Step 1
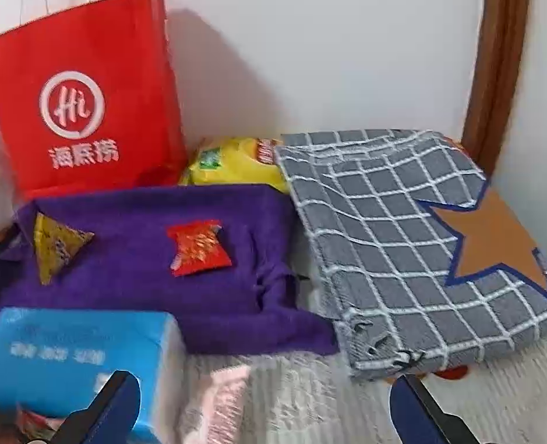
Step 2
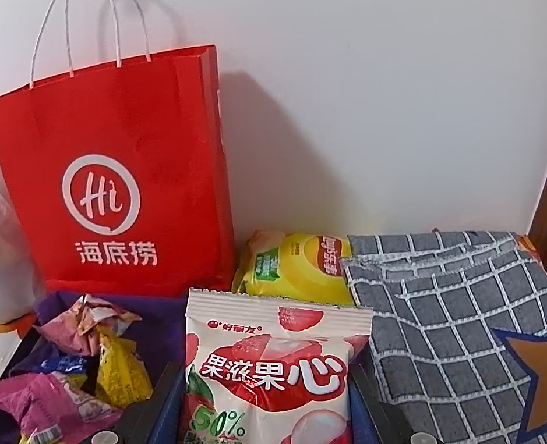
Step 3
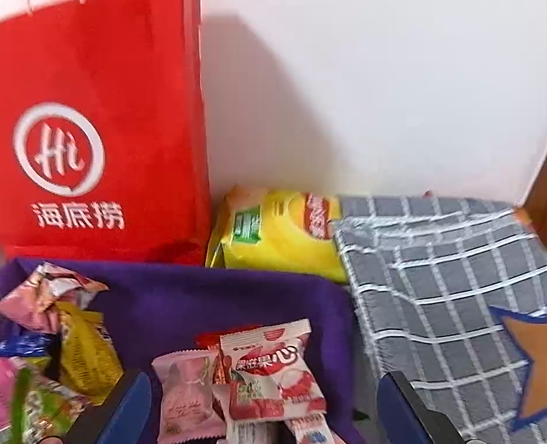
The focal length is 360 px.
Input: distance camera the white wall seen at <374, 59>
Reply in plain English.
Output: Estimated at 33.1 cm.
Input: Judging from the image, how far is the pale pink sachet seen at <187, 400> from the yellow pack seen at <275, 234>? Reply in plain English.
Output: The distance is about 17.6 cm.
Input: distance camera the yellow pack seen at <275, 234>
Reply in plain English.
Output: Estimated at 34.6 cm.
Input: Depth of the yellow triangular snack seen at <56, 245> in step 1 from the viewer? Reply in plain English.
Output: It's about 32.8 cm away.
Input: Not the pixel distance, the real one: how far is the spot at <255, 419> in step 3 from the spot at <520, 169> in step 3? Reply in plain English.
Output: I'd say 46.8 cm.
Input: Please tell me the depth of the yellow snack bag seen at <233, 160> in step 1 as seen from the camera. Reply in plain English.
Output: Maybe 44.9 cm.
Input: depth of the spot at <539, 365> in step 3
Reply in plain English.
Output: Close to 25.5 cm.
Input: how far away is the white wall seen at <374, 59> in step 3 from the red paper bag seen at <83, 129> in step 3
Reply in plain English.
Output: I get 27.5 cm.
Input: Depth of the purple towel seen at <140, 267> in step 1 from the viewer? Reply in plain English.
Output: It's 34.3 cm away.
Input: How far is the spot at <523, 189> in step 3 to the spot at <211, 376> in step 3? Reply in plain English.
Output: Looks like 49.4 cm.
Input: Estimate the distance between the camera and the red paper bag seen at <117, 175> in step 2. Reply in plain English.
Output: Its depth is about 29.5 cm.
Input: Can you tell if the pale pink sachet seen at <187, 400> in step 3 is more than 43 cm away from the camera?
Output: No.
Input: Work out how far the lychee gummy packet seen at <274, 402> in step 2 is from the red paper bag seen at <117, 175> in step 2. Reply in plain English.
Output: Somewhere around 26.2 cm.
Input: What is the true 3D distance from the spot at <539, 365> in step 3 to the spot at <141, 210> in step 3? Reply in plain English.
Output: Just about 39.3 cm.
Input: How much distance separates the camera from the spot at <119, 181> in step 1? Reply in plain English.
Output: Roughly 41.2 cm.
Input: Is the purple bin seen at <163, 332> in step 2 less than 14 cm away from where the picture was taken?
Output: No.
